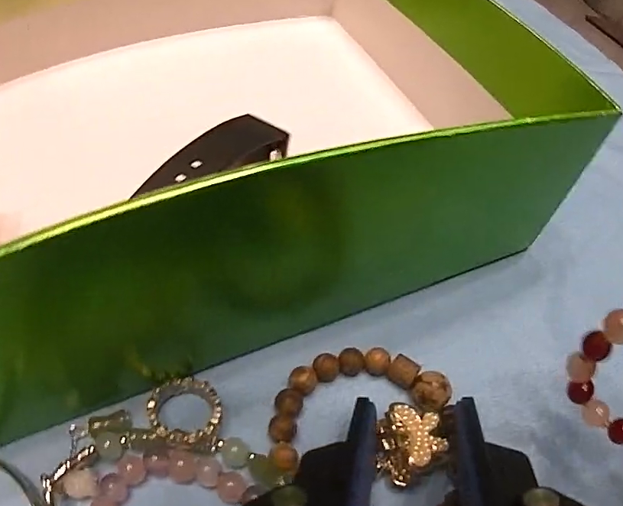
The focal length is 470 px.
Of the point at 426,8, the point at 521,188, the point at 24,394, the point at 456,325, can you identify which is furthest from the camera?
the point at 426,8

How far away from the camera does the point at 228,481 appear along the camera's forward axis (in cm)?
11.3

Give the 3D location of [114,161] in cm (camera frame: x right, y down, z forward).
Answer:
(-8.3, -3.8, 18.1)

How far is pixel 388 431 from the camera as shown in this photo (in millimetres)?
121

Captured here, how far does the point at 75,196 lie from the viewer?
0.168 m

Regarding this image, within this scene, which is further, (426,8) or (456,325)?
(426,8)

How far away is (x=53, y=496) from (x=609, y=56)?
2.009 metres

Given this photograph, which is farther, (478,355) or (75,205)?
(75,205)

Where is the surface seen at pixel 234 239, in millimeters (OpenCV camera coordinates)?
(-15, -3, 93)

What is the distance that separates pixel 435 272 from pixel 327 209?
0.066m

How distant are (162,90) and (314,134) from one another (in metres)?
0.081

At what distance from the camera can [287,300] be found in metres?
0.122

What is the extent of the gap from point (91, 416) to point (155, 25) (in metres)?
0.209

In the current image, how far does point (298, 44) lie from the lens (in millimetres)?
250

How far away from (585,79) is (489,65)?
0.047 metres

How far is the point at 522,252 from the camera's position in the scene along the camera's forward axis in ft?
0.572

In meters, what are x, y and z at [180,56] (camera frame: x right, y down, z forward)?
(-0.074, -0.105, 0.232)

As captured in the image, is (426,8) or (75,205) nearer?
(75,205)

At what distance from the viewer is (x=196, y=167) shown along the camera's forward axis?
0.139 metres

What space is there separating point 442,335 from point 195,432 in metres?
0.084

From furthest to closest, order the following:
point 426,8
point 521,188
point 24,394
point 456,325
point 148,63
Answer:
point 148,63
point 426,8
point 456,325
point 521,188
point 24,394

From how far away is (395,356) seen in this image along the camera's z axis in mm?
142

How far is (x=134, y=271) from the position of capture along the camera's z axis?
87 mm
